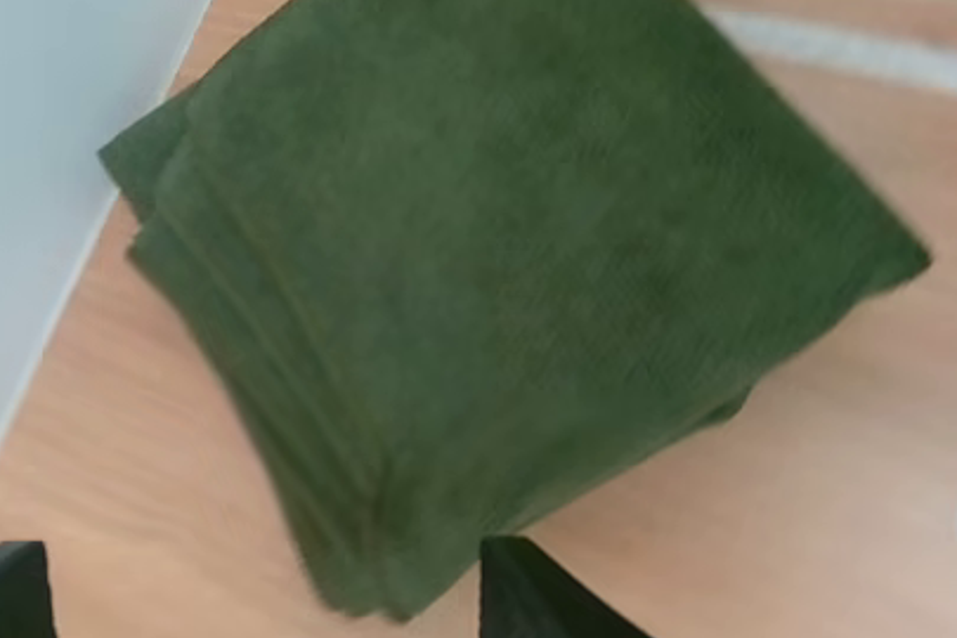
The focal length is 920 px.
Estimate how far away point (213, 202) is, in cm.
31.0
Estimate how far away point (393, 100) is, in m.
0.291
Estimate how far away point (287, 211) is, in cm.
29.7
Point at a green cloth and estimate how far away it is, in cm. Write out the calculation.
Position in the image: (490, 232)
Endpoints: (234, 403), (717, 35)
Size in the image = sqrt((717 - 234)^2 + (403 - 35)^2) = 607 px
True size: about 18.4 cm
Depth = focal length * true size / size in the image = 920 * 18.4 / 607 = 27.9 cm
